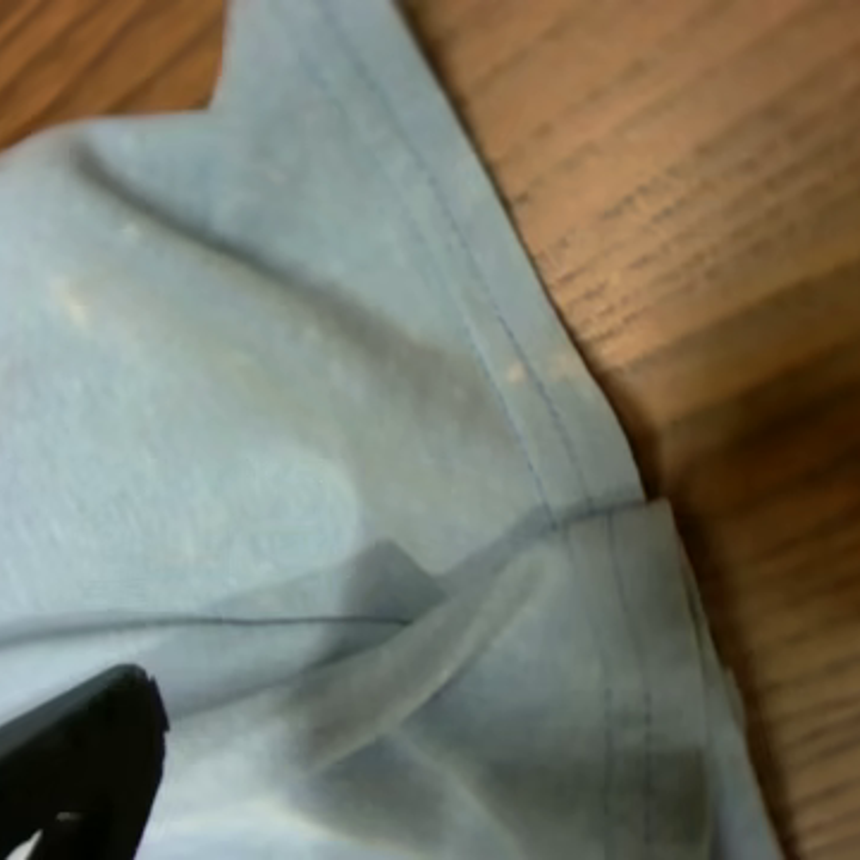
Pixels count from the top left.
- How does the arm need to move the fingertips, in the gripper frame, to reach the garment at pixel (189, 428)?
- Move 65 mm to the left, 8 mm up and 65 mm forward.
